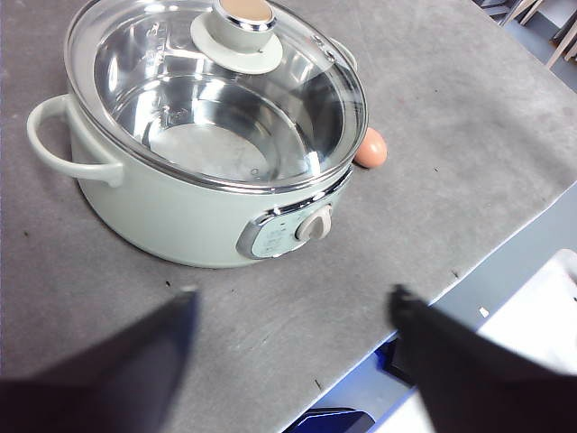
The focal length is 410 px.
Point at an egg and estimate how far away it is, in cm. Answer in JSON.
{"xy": [371, 153], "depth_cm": 51.3}
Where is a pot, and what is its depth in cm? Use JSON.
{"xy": [215, 115], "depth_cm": 45.7}
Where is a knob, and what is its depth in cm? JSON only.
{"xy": [315, 227], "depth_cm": 33.9}
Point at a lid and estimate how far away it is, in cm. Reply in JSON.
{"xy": [225, 94], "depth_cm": 44.3}
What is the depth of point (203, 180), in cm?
26.5
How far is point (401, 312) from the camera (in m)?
0.119
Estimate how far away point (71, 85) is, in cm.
26.7
